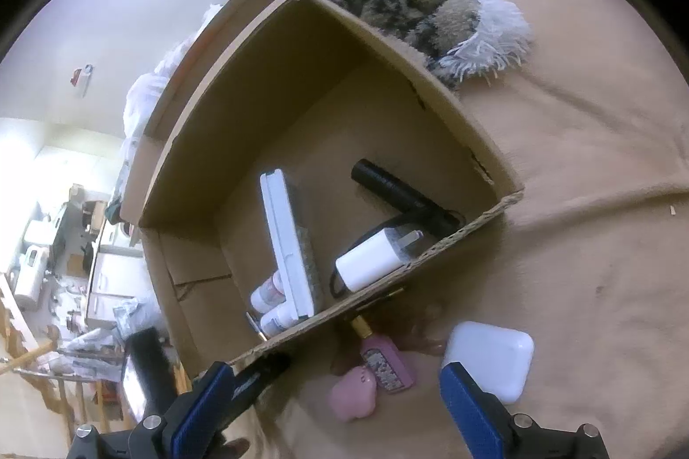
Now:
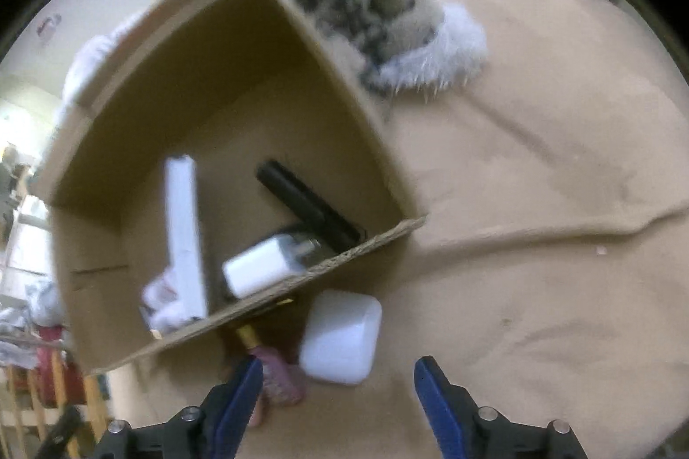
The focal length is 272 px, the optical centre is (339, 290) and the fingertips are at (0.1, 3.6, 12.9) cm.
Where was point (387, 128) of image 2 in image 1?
[468, 113]
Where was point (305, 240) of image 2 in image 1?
[408, 231]
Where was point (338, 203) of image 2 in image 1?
[433, 193]
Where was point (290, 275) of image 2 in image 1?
[399, 265]
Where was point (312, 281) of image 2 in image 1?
[419, 270]
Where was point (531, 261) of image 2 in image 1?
[617, 227]
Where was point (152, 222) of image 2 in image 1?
[250, 233]
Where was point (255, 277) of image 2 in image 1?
[366, 271]
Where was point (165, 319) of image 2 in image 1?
[274, 320]
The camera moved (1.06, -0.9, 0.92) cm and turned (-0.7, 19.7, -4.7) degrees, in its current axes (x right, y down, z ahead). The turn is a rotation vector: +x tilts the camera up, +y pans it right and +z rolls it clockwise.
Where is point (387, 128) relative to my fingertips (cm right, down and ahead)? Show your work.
Same point in image 1: (468, 113)
Lens distortion: too large to triangulate
Estimated depth ~ 18.5 cm
Right of the camera ~ 3.8 cm
Down from the camera ~ -12.9 cm
From the fingertips = (right, down, depth) - fingertips = (3.8, -12.9, 18.5) - (0.1, 3.6, 12.9) = (3.7, -16.5, 5.6) cm
Would closing now pinch that exact spot? no
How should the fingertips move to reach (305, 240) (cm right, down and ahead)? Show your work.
Same point in image 1: (408, 231)
Lens distortion: too large to triangulate
Estimated depth ~ 17.4 cm
Right of the camera = (x - centre x) * depth / focal length = (305 - 339) * 17.4 / 272 = -2.2 cm
Down from the camera = (y - centre y) * depth / focal length = (240 - 290) * 17.4 / 272 = -3.2 cm
From the fingertips = (right, down, depth) - fingertips = (-2.2, -3.2, 17.4) - (0.1, 3.6, 12.9) = (-2.3, -6.8, 4.5) cm
Would closing now pinch that exact spot? no
